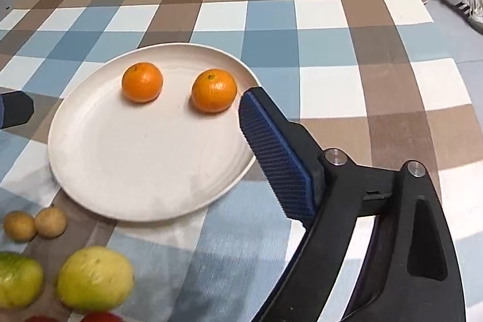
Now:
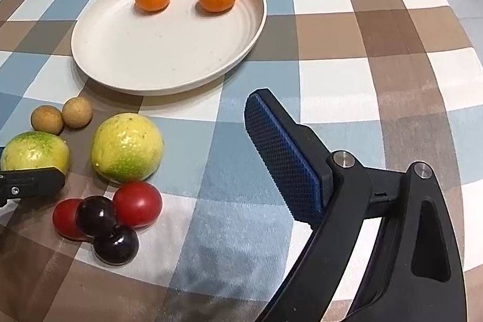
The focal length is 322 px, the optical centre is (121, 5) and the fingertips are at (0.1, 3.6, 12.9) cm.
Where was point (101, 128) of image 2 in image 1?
[67, 265]
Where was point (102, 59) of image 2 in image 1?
[79, 167]
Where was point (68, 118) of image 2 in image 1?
[41, 230]
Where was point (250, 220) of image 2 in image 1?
out of view
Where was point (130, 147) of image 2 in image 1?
[95, 292]
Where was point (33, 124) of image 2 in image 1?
[6, 230]
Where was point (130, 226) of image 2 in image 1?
out of view
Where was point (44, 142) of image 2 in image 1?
[16, 269]
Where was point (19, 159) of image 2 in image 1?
out of view
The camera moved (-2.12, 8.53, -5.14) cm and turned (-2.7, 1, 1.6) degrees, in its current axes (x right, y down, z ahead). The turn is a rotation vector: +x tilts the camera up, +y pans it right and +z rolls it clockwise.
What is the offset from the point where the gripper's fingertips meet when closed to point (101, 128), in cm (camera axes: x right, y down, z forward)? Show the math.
Same point in image 1: (67, 265)
Lens distortion: too large to triangulate
Depth ≈ 22.9 cm
Right of the camera ≈ -1.5 cm
Down from the camera ≈ 9.3 cm
From the fingertips = (right, down, depth) - fingertips = (-1.5, 9.3, 22.9) - (0.1, 3.6, 12.9) = (-1.6, 5.7, 10.0) cm
Between the fingers? no
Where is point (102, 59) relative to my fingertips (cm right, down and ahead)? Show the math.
Same point in image 1: (79, 167)
Lens distortion: too large to triangulate
Depth ≈ 36.3 cm
Right of the camera = (x - centre x) * depth / focal length = (102 - 121) * 36.3 / 322 = -2.1 cm
Down from the camera = (y - centre y) * depth / focal length = (59 - 5) * 36.3 / 322 = 6.1 cm
From the fingertips = (right, down, depth) - fingertips = (-2.1, 6.1, 36.3) - (0.1, 3.6, 12.9) = (-2.2, 2.5, 23.4) cm
Between the fingers? no
